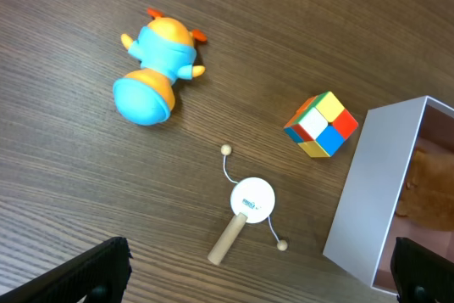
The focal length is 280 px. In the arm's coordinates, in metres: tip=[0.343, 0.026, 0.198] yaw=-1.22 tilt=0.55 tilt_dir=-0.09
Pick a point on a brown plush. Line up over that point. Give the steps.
Brown plush: pixel (445, 199)
Going straight down, the gripper lands at: (212, 189)
Gap right in the image ≈ 0.244 m
Gap up in the image ≈ -0.007 m
Image right, in the arm's axes = (cos(yaw), sin(yaw)) = (cos(-1.22), sin(-1.22)) = (0.344, -0.939)
Image up, in the arm's axes = (-sin(yaw), cos(yaw)) = (0.939, 0.344)
Move = gap right * image right + gap up * image up = 0.244 * (0.344, -0.939) + (-0.007) * (0.939, 0.344) = (0.077, -0.232) m
Target = tip + move = (0.343, 0.026) + (0.077, -0.232) = (0.420, -0.206) m
Length of the move = sqrt(0.077^2 + (-0.232)^2) = 0.244 m
Lined up to begin with (within 0.02 m)? 0.244 >= 0.02, so no
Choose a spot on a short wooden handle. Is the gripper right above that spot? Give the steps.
Short wooden handle: pixel (234, 227)
Going straight down, the gripper lands at: (212, 189)
Gap right in the image ≈ 0.023 m
Gap up in the image ≈ -0.040 m
Image right, in the arm's axes = (cos(yaw), sin(yaw)) = (cos(-1.22), sin(-1.22)) = (0.344, -0.939)
Image up, in the arm's axes = (-sin(yaw), cos(yaw)) = (0.939, 0.344)
Move = gap right * image right + gap up * image up = 0.023 * (0.344, -0.939) + (-0.040) * (0.939, 0.344) = (-0.030, -0.035) m
Target = tip + move = (0.343, 0.026) + (-0.030, -0.035) = (0.313, -0.009) m
Length of the move = sqrt((-0.030)^2 + (-0.035)^2) = 0.046 m
Lined up (within 0.02 m)? 0.046 >= 0.02, so no
